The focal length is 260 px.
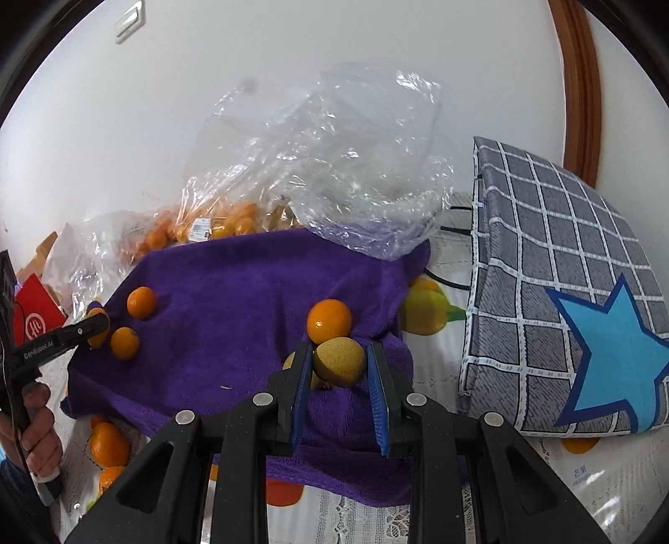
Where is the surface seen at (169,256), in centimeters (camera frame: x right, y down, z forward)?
(-22.5, -3.8, 28.5)

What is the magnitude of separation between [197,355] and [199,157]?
0.320 m

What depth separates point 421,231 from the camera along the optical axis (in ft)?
0.650

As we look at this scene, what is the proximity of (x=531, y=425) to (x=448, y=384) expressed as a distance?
0.065 metres

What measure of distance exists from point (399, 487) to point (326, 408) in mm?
66

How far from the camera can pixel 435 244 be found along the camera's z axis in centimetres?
26.1

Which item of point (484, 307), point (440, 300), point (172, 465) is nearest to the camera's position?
point (172, 465)

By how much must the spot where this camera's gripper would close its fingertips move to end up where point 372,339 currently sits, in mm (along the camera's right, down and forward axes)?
(21, 0, 39)

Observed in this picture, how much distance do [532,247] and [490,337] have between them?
10.5 cm

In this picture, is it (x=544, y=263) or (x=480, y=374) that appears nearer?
(x=480, y=374)

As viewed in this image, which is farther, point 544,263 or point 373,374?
point 544,263

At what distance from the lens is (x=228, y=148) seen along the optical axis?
12.81 inches

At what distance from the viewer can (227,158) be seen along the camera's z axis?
33.6cm

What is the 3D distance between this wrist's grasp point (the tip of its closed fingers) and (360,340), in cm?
4.2

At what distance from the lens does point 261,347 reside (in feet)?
0.619

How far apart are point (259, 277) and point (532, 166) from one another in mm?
344

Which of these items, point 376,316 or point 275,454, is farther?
point 376,316

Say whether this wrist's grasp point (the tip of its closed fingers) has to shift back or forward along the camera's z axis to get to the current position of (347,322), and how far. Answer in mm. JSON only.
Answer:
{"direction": "forward", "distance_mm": 42}

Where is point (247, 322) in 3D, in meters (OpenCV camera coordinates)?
(-0.080, 0.033, 0.212)

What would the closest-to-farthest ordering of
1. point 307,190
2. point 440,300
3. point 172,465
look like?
point 172,465
point 440,300
point 307,190

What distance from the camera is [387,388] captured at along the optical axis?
8.4 cm

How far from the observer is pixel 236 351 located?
189mm

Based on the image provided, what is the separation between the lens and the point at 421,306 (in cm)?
20.5

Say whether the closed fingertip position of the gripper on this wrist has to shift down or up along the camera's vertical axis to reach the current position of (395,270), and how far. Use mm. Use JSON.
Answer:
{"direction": "up", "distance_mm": 47}

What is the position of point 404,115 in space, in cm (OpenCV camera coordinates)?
(5.3, -13.9, 17.4)

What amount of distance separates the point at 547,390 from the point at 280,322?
0.656 feet

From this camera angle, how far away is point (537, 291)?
0.162m
